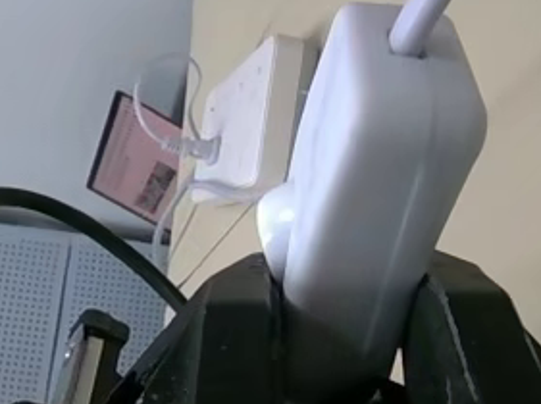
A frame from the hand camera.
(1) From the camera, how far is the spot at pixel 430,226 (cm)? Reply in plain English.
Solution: It's 7.5 cm away.
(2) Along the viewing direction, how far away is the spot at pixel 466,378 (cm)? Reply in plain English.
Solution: It's about 6.7 cm away.
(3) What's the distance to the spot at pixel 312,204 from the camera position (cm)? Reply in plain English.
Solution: It's roughly 7.6 cm from the lens.
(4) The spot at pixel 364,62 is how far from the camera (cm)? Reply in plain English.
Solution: The camera is 7.4 cm from the spot at pixel 364,62.
